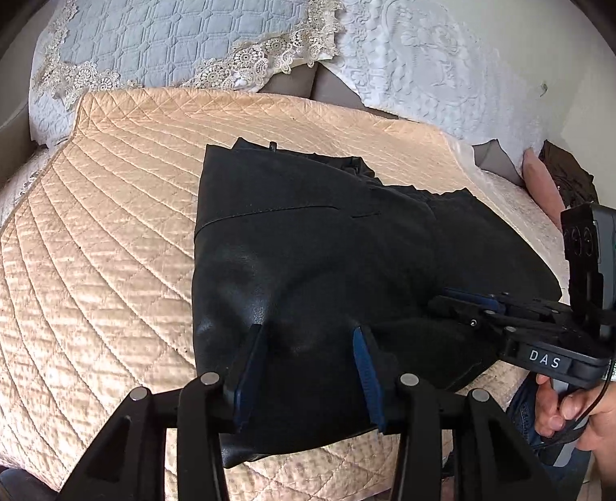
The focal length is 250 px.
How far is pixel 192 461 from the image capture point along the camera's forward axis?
3.8 cm

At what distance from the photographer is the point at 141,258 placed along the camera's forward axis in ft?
0.515

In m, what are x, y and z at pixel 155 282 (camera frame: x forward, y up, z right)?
(0.147, -0.020, -0.105)

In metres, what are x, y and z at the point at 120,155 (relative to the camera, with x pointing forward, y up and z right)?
(0.259, 0.139, -0.265)

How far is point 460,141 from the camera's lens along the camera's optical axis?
0.550 m

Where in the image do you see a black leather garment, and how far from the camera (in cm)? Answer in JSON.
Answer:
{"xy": [313, 248], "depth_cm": 15.4}

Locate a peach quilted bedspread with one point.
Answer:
[91, 240]

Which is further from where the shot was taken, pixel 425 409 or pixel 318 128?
pixel 318 128

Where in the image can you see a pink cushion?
(543,183)

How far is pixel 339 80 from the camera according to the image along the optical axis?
0.491 m

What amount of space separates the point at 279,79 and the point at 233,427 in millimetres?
558

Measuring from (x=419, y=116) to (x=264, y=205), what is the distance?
1.992ft

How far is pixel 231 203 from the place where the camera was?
17.8cm

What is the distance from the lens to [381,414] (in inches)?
2.41

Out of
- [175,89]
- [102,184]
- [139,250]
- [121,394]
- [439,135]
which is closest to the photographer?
[121,394]

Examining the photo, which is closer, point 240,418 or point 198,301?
point 240,418

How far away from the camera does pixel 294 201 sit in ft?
0.595

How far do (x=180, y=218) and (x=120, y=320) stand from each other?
0.345 feet

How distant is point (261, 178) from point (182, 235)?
0.080 meters

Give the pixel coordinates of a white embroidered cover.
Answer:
(434, 58)

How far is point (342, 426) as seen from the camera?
0.092 meters
